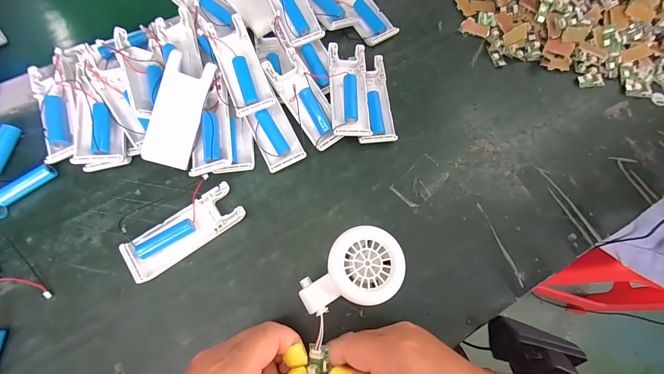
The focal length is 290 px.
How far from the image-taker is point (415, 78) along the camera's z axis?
33.1 cm

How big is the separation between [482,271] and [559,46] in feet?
0.921

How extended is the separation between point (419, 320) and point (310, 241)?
0.119 m

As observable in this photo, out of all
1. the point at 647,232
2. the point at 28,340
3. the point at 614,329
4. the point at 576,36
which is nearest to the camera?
the point at 28,340

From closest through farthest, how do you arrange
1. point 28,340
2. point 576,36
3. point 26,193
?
point 28,340 → point 26,193 → point 576,36

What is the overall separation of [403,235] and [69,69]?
14.63 inches

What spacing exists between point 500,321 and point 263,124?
28.2cm

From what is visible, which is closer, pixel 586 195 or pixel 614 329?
pixel 586 195

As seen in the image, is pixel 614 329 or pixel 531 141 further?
pixel 614 329

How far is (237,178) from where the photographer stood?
286 millimetres

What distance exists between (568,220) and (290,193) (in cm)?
27.8

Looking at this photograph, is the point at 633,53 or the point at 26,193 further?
the point at 633,53

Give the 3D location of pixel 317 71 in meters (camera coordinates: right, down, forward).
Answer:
(-0.016, -0.126, 0.311)

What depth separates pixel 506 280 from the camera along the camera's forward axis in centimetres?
26.3

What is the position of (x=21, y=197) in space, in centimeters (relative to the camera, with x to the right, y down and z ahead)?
(-29.1, 1.0, 26.9)

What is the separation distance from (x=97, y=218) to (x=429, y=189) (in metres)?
0.322

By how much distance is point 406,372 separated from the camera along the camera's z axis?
17.9cm

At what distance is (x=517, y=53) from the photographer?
33.5 cm

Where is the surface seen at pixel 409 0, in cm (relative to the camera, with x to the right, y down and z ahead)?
(9.9, -23.7, 36.3)

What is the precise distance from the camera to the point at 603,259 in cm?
61.7

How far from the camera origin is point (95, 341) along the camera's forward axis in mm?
240

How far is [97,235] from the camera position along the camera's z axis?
265 mm

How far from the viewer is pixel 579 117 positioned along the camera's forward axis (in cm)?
31.6
